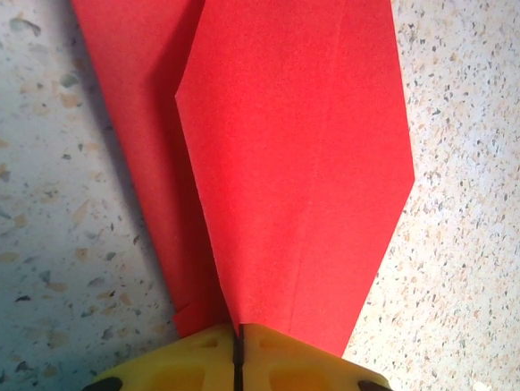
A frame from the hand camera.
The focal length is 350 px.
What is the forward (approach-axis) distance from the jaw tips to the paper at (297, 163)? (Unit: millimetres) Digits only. 28
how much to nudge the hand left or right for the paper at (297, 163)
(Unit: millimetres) right 16
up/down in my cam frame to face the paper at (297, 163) up
